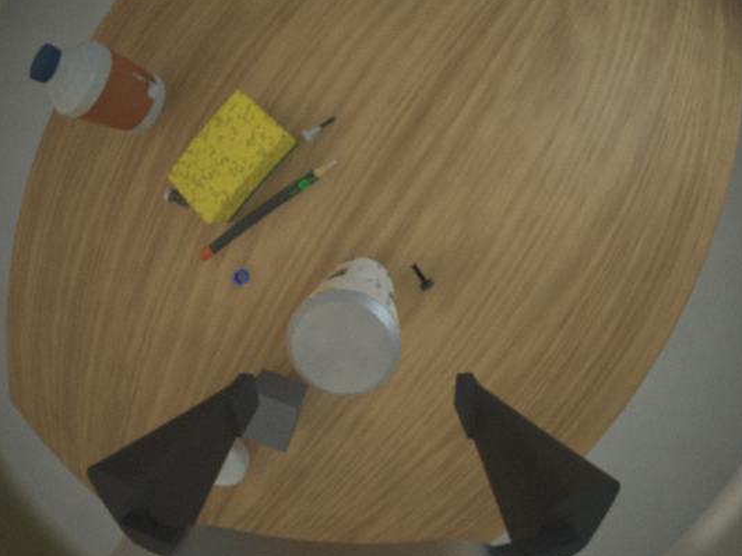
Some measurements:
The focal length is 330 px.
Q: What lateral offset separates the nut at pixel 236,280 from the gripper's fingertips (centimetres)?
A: left by 11.2
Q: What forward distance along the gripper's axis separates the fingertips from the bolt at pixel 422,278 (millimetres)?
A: 132
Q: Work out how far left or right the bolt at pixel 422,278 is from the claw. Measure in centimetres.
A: right by 4.9
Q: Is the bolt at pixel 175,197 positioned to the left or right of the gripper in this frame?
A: left
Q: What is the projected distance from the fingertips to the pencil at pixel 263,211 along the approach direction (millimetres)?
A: 135
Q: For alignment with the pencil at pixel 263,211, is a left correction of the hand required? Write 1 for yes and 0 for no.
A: 1
